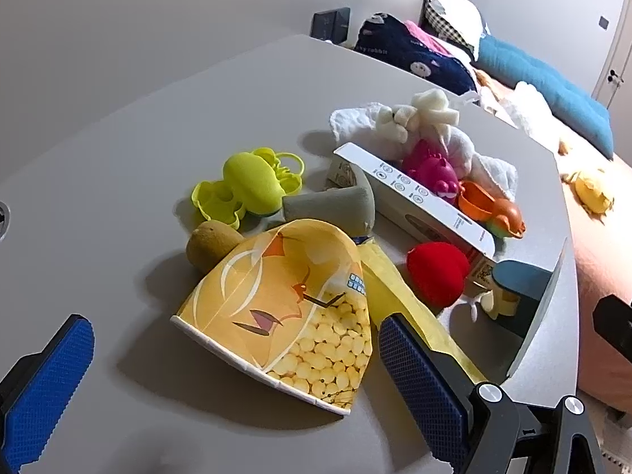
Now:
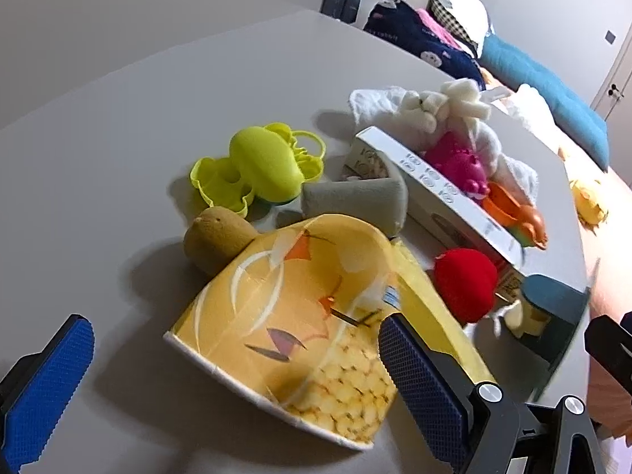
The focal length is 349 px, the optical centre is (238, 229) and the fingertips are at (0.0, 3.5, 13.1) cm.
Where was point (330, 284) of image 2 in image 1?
[301, 274]
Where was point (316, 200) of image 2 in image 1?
[294, 209]
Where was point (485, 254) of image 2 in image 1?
[455, 246]
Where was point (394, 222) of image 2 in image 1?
[364, 223]
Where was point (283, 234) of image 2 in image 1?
[261, 237]
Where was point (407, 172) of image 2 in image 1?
[379, 180]
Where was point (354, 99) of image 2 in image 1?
[334, 118]
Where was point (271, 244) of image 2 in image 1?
[251, 245]
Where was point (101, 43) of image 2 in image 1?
[109, 83]
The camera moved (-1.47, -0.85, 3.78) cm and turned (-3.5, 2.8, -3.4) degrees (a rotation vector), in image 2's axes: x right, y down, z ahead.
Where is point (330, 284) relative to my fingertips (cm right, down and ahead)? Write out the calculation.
In image 1: (301, 274)
Lens distortion: small
Without the rotation = (301, 274) rotated by (3.5, -2.8, 3.4) degrees = (281, 255)
Disparity in x = 281 - 330 = -49 px
Pixels from centre = 281 - 238 = 43 px
Depth = (focal length · move right - pixels from centre · move ahead) / disparity = (349 · (-1.47) - 43 · 3.78) / (-49) = (-513.03 - 162.54) / (-49) = -675.57 / (-49) = 13.8 cm
Right of the camera ≈ 3.8 cm
Down from the camera ≈ 2.2 cm
From the fingertips = (right, down, depth) - fingertips = (3.8, 2.2, 13.8) - (0.0, 3.5, 13.1) = (3.8, -1.3, 0.7) cm
Between the fingers? maybe
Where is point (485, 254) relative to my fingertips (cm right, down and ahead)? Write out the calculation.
In image 1: (455, 246)
Lens distortion: too large to triangulate
Depth by eye ≈ 18.3 cm
Right of the camera ≈ 15.9 cm
Down from the camera ≈ 1.6 cm
From the fingertips = (right, down, depth) - fingertips = (15.9, 1.6, 18.3) - (0.0, 3.5, 13.1) = (15.9, -1.9, 5.2) cm
Between the fingers? no
